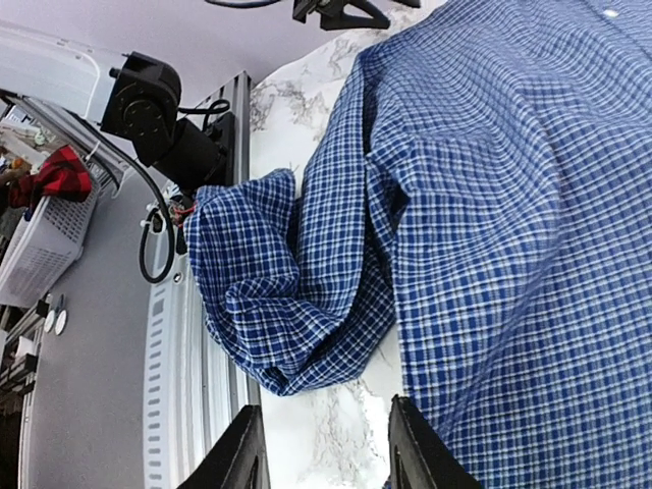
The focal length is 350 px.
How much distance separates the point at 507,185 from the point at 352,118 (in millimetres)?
111

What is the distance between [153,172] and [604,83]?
54.2 centimetres

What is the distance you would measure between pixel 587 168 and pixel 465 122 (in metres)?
0.082

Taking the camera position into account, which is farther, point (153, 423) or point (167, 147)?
point (167, 147)

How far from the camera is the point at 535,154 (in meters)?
0.146

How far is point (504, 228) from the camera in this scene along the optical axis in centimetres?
13.9

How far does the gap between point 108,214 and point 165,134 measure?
0.321 meters

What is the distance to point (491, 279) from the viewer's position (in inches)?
4.96

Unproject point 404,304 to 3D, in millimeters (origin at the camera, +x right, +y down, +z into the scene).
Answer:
(35, 25, 136)

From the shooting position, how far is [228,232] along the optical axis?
18.3 cm

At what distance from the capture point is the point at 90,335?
37.6 centimetres

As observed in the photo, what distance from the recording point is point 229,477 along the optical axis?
62 mm

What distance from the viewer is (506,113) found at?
176 millimetres

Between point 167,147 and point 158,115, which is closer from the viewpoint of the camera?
point 158,115

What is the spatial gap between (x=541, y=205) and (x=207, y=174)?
0.305 metres

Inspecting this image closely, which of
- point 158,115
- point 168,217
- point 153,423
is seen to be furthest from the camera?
point 168,217

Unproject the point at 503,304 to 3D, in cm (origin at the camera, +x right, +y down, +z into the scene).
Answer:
(7.2, 2.4, 12.2)

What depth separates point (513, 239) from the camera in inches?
5.18

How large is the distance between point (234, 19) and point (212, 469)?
0.527m

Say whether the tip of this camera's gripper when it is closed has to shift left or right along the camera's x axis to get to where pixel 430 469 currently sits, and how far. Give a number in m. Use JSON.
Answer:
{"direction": "right", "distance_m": 0.022}

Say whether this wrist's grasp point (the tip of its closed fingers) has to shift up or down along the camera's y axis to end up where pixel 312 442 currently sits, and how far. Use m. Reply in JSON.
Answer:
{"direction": "down", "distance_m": 0.061}

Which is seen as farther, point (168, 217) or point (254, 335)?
point (168, 217)

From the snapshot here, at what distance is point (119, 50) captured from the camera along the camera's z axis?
428 millimetres

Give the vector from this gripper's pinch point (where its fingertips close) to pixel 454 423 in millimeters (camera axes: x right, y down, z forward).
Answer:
(59, 28, 38)

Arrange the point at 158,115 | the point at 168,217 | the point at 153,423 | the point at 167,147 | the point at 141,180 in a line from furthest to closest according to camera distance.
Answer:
the point at 141,180 → the point at 168,217 → the point at 167,147 → the point at 158,115 → the point at 153,423

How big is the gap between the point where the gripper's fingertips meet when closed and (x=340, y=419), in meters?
0.094

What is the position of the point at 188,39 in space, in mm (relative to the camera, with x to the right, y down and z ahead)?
(-192, -302, 442)
